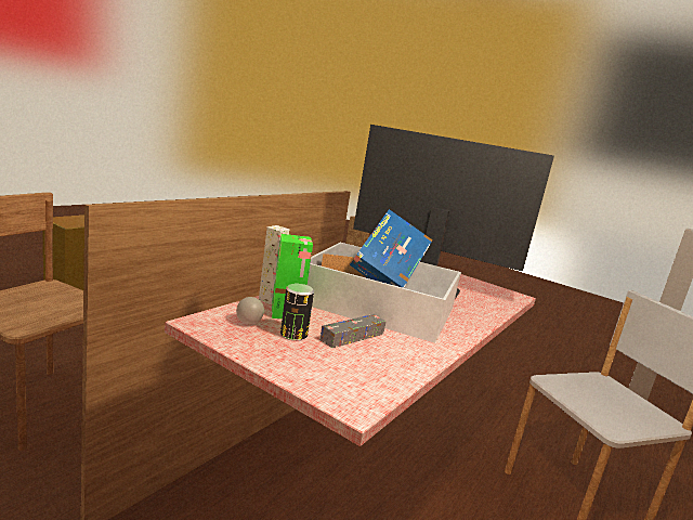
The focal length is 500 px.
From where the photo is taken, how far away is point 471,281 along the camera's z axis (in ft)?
6.17

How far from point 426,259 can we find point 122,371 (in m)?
1.00

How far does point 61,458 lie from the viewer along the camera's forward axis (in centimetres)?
182.6

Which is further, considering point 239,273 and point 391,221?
point 239,273

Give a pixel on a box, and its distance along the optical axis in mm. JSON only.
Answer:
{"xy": [290, 268], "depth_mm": 1237}

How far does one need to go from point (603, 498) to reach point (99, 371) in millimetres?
2025

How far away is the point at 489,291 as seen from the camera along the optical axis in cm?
178.7

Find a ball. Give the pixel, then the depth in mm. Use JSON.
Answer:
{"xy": [250, 310], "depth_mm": 1179}

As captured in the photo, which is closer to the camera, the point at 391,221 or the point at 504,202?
the point at 391,221

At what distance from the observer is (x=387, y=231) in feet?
4.50

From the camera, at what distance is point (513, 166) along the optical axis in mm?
1507

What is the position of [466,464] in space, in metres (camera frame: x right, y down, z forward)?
(0.520, 0.887, 2.169)

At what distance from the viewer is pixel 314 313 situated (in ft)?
4.41

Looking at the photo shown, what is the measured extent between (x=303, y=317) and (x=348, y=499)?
104.0cm

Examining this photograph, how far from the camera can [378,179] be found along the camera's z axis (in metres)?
1.68

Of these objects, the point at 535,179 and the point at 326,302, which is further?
the point at 535,179

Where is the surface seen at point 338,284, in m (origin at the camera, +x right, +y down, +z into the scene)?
(-0.022, 0.066, 1.342)

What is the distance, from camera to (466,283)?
6.048 feet

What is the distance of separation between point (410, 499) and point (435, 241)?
1.02m
